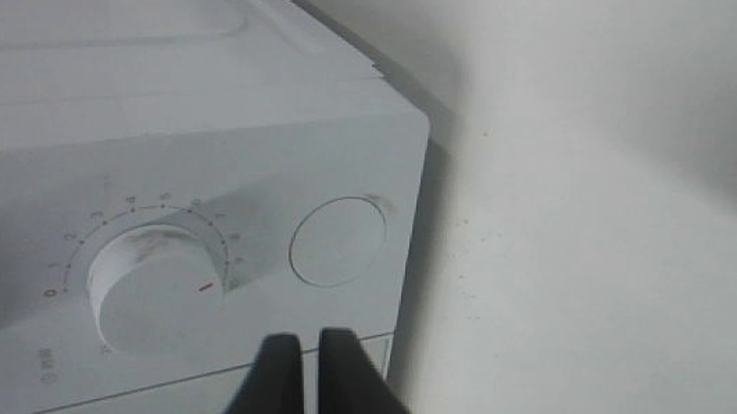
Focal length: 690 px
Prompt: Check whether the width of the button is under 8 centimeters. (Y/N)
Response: Y

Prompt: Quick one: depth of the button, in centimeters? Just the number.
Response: 22.4

